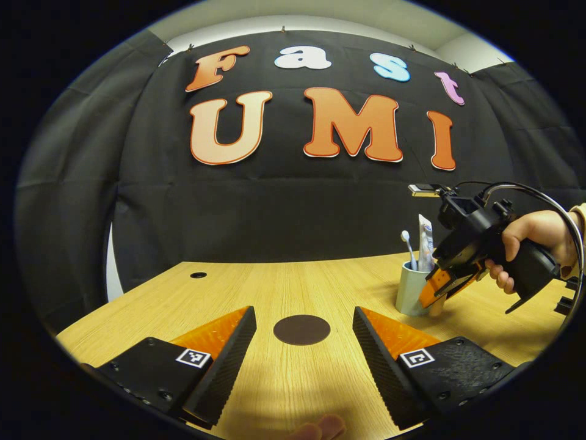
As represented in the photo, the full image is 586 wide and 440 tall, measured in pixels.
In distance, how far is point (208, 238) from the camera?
26.34 inches

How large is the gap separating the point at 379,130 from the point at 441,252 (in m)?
0.616

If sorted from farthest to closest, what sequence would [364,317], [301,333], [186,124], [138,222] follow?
[186,124] → [138,222] → [301,333] → [364,317]

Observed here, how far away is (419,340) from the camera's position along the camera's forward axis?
7.7 cm

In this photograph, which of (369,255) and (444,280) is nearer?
(444,280)

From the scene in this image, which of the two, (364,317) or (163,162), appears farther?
(163,162)

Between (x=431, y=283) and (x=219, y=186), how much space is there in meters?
0.673

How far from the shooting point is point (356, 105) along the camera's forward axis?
23.53 inches

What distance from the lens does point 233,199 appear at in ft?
2.136

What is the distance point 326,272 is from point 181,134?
0.777 metres

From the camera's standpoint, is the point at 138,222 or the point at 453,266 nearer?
the point at 453,266

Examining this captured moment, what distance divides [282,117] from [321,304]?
663mm

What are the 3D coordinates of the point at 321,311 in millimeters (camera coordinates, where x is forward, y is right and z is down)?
(353, 56, 211)

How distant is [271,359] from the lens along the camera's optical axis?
0.696ft

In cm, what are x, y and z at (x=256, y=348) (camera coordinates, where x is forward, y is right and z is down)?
(23.7, -6.0, 22.5)

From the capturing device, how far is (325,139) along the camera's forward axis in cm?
62.0

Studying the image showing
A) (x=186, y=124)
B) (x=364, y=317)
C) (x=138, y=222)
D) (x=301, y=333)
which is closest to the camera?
(x=364, y=317)

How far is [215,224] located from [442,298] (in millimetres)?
699

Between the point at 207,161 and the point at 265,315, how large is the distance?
58.2cm

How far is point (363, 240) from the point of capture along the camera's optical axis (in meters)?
0.699

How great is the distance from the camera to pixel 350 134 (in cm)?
61.9

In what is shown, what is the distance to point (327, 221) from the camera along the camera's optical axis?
2.233 ft

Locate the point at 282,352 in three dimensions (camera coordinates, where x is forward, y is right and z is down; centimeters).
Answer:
(22.9, -1.9, 22.5)
